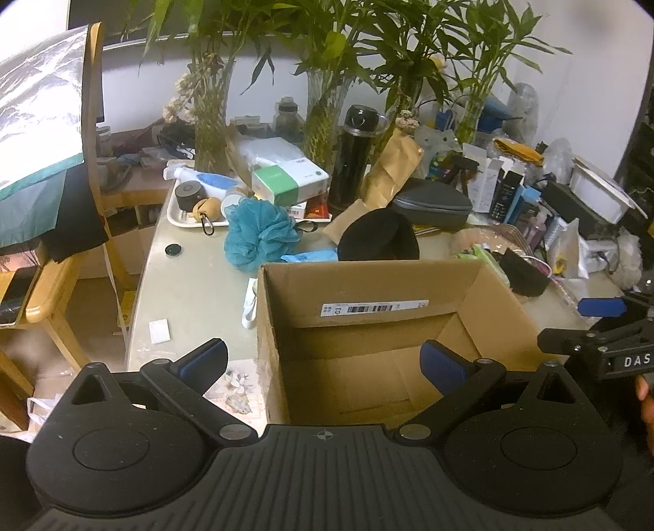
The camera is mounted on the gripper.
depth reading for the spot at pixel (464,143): 75.0 cm
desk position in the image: (192,294)
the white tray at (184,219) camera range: 55.9 cm
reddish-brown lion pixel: no reddish-brown lion visible
